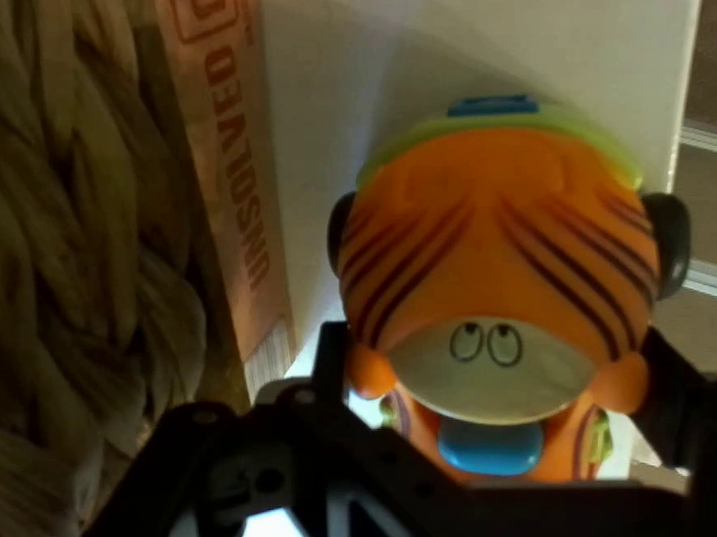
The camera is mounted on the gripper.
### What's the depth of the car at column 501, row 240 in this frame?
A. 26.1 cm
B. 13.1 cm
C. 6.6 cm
B

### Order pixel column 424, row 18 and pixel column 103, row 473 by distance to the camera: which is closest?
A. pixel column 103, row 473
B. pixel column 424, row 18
A

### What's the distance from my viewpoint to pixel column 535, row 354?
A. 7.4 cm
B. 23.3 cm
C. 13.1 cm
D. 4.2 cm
C

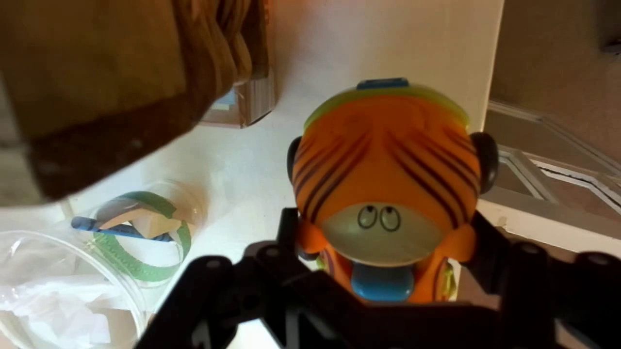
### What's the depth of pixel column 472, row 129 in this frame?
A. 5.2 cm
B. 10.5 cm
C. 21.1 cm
C

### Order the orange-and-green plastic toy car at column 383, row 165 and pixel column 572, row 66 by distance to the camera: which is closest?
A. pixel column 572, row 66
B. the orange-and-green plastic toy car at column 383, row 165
B

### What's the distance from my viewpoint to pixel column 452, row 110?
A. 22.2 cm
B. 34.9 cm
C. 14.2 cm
C

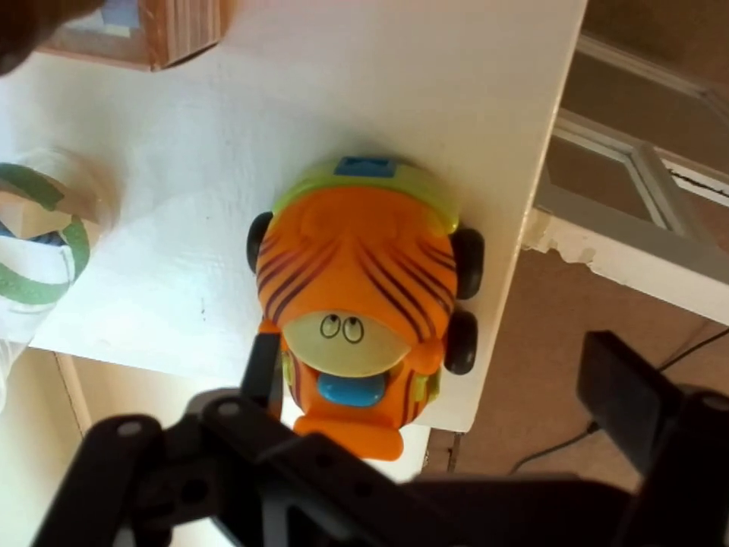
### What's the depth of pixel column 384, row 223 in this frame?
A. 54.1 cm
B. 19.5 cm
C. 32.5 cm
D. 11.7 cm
B

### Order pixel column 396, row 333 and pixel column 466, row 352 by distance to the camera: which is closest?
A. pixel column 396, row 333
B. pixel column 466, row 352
A

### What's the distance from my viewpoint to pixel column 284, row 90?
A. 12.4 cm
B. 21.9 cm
B

